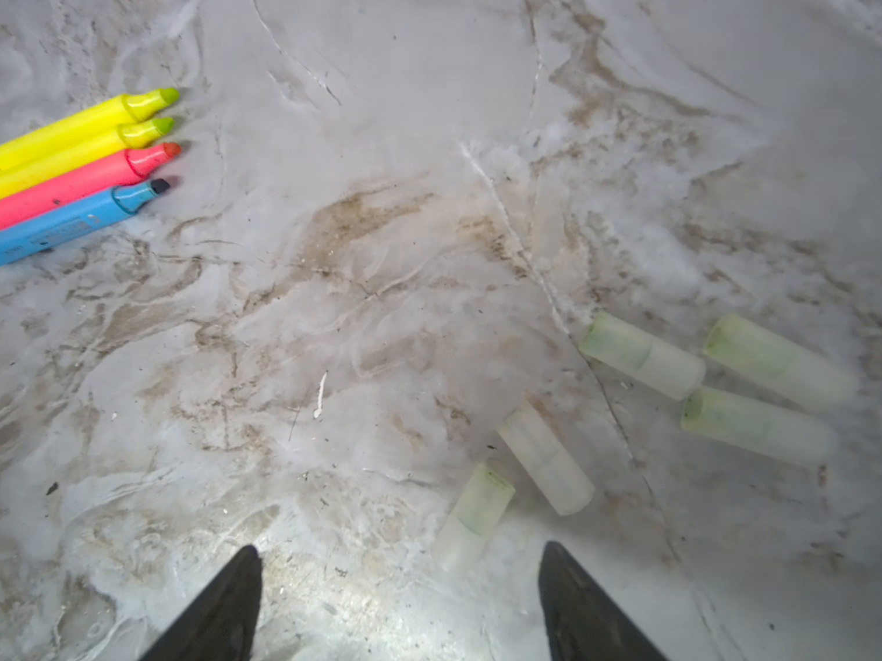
<question>Relative to the blue pen located at (112, 205), is a leftward gripper move in the camera view a move away from or toward it? Format: JSON</question>
<answer>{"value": "toward"}</answer>
<question>Stitching this image onto the left end of a panorama, would the bright yellow pen located at (127, 107) sit nearer the stitch line than the far edge? Format: JSON</question>
<answer>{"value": "no"}</answer>
<question>Compared with the spot now at the image centre, does the blue pen located at (112, 205) slip out of the picture later or earlier when the camera turns left? Format: JSON</question>
<answer>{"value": "later"}</answer>
<question>If this photo were printed mirror-reversed across a two-page spread, which page would the bright yellow pen located at (127, 107) be on, left or right? Format: JSON</question>
<answer>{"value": "right"}</answer>
